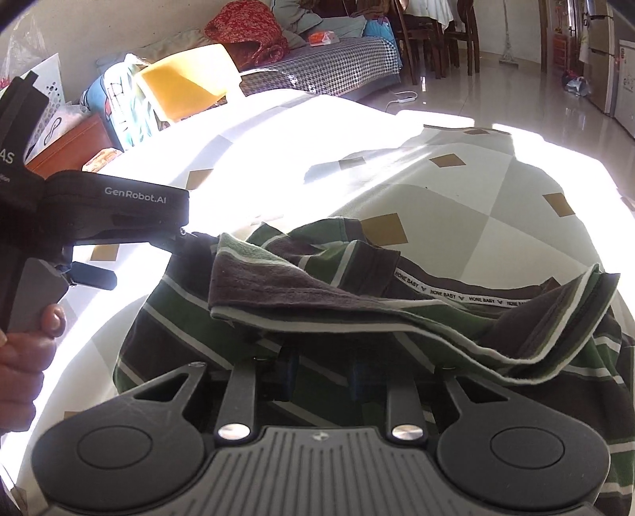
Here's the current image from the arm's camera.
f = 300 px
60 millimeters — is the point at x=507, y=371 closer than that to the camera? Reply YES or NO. NO
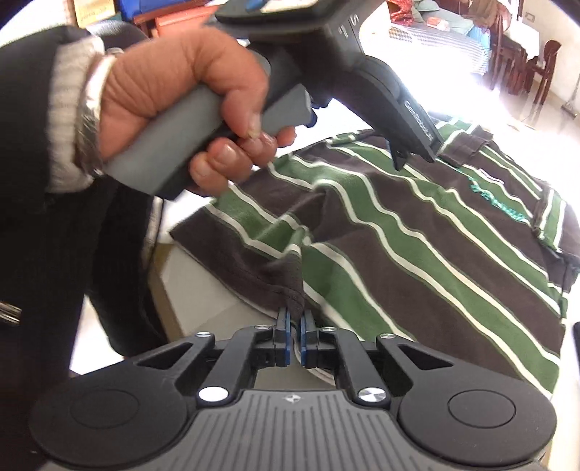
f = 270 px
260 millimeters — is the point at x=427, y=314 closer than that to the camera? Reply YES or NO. YES
